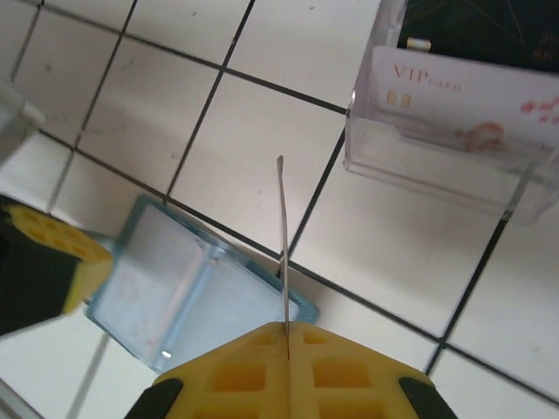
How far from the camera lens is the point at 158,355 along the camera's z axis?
0.234 metres

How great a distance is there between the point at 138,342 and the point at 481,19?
10.71 inches

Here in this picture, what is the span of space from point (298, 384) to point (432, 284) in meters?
0.156

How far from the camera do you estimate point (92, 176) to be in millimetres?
274

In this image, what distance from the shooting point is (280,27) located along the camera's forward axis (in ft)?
0.771

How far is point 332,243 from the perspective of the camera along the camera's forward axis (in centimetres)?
21.2

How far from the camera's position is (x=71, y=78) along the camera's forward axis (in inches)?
11.43

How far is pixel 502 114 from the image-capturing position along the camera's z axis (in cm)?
15.8

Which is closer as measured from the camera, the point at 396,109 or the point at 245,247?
the point at 396,109

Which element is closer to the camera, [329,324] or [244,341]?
[244,341]

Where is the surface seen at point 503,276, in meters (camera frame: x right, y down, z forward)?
(0.119, 0.035, 0.182)

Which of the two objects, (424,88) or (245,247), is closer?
(424,88)

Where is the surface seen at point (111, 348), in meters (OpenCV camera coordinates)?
(-0.124, 0.103, 0.255)

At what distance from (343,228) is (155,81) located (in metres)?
0.178

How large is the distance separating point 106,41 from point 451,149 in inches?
10.71

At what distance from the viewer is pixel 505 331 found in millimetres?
180

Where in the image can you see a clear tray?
(422, 170)

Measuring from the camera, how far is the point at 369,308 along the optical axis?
20.2 centimetres
